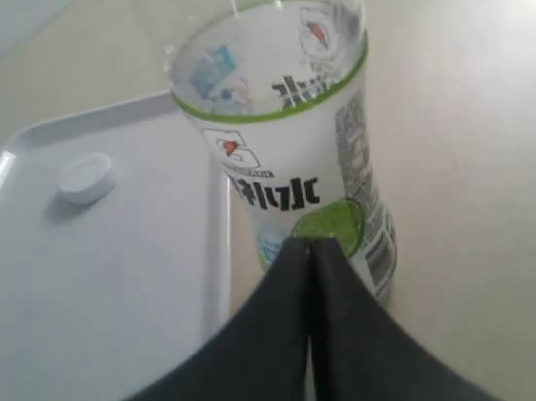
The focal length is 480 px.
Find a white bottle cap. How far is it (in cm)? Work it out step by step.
Pixel: (88, 179)
Edge pixels: (59, 186), (113, 173)
Apparent span = sqrt((113 - 59)^2 + (186 - 173)^2) = 56 px
Actual span ≈ 3.9 cm
Distance from the camera = focal length * actual span / apparent span = 480 * 3.9 / 56 = 33.4 cm
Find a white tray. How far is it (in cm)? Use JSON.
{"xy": [115, 283], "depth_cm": 29.6}
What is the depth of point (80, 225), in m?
0.337
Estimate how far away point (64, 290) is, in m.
0.300
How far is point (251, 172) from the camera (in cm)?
16.8
